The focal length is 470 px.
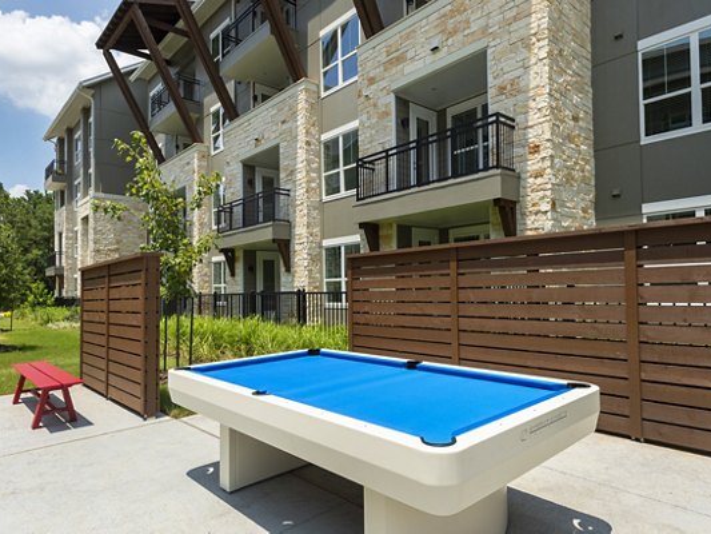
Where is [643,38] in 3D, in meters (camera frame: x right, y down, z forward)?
(5.97, -4.74, 9.62)

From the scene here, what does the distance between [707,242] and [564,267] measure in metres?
1.33

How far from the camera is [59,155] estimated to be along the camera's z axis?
35.9m

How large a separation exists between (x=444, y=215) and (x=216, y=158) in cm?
1323

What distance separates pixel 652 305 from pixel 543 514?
249 cm

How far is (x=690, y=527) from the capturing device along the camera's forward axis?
3063 millimetres

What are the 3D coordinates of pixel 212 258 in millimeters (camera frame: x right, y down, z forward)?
(-6324, -387, 20685)

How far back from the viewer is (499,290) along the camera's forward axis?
5.85 m

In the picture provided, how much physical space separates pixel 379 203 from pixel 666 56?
6.67 meters

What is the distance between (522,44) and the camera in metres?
9.76

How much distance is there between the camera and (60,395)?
7.31 meters

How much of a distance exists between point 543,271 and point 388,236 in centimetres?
733

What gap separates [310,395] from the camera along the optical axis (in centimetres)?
315

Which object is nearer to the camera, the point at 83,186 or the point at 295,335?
the point at 295,335

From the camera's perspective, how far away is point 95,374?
25.2ft

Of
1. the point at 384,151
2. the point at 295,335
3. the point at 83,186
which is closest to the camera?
the point at 295,335

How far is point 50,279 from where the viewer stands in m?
40.5

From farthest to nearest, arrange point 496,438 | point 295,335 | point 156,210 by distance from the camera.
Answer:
1. point 295,335
2. point 156,210
3. point 496,438

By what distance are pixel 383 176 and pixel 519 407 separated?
34.9 feet

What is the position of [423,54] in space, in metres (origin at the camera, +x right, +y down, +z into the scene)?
(1.70, -5.32, 11.63)

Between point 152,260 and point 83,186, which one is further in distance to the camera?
point 83,186

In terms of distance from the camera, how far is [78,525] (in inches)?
130
